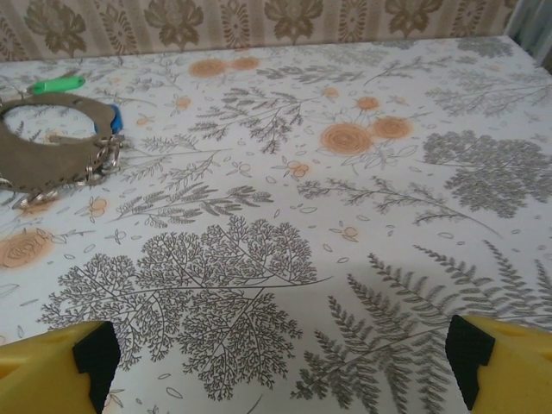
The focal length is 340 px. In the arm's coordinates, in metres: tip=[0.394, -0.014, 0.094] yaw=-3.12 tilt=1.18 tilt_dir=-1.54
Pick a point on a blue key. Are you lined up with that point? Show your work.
Blue key: at (117, 120)
Spot straight below the gripper: (289, 404)
Gap right in the picture ≈ -0.144 m
Gap up in the picture ≈ 0.224 m
Picture right, in the arm's axes = (cos(yaw), sin(yaw)) = (cos(-3.12), sin(-3.12)) = (-1.000, -0.022)
Picture up, in the arm's axes = (-sin(yaw), cos(yaw)) = (0.022, -1.000)
Move = gap right * picture right + gap up * picture up = -0.144 * (-1.000, -0.022) + 0.224 * (0.022, -1.000) = (0.149, -0.221) m
New position = tip + move = (0.394, -0.014) + (0.149, -0.221) = (0.543, -0.235) m
Length of the move = sqrt(0.149^2 + (-0.221)^2) = 0.267 m
Lined up (within 0.02 m)? 0.267 >= 0.02, so no
